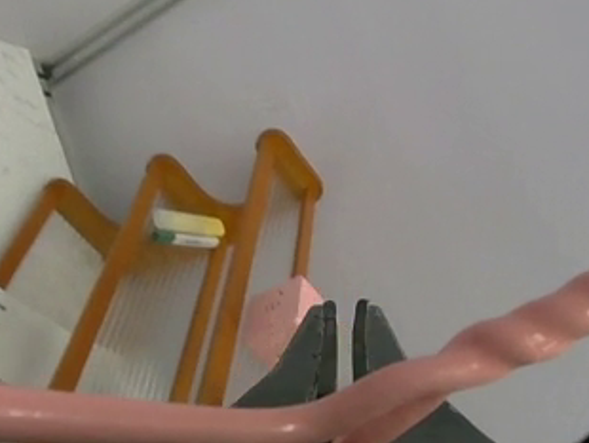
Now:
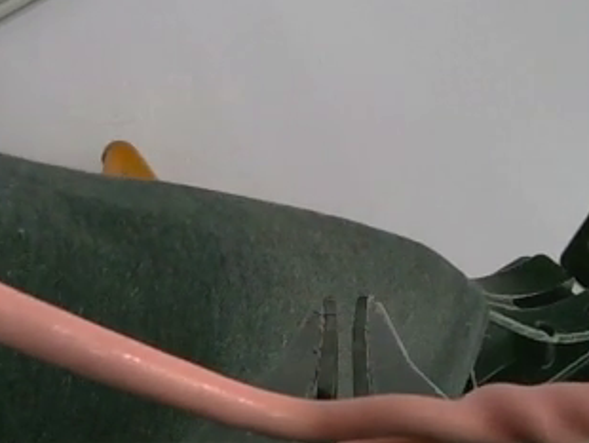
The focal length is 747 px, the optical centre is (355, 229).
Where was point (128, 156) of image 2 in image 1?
[281, 144]
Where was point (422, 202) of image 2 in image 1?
[587, 190]
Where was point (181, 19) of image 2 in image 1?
[335, 1]
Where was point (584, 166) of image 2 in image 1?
out of view
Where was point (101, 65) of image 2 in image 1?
[258, 50]
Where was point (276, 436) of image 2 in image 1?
on the gripper
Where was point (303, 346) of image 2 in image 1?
on the gripper
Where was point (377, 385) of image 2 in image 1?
on the gripper
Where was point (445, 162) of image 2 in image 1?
out of view
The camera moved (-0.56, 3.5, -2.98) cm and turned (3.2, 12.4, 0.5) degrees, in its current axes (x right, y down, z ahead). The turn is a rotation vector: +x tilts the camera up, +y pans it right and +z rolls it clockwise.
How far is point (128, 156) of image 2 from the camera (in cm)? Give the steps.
In image 1: (281, 144)
Lens distortion: small
With the camera's turn undone = (281, 144) rotated by (-3.2, -12.4, -0.5) degrees = (112, 185)
Parallax in y = 185 - 156 = 29 px
Pixels from centre = 185 - 229 = -44 px
Depth = (focal length × move down - pixels from centre × move ahead) / parallax = (747 × 3.5 - (-44) × (-2.98)) / 29 = (2614.5 - 131.12) / 29 = 2483.38 / 29 = 85.6 cm
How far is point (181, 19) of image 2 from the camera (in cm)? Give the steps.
In image 1: (335, 1)
Lens distortion: small
With the camera's turn undone = (335, 1) rotated by (-3.2, -12.4, -0.5) degrees = (169, 41)
Parallax in y = 41 - 19 = 22 px
Pixels from centre = 41 - 229 = -188 px
Depth = (focal length × move down - pixels from centre × move ahead) / parallax = (747 × 3.5 - (-188) × (-2.98)) / 22 = (2614.5 - 560.24) / 22 = 2054.26 / 22 = 93.4 cm
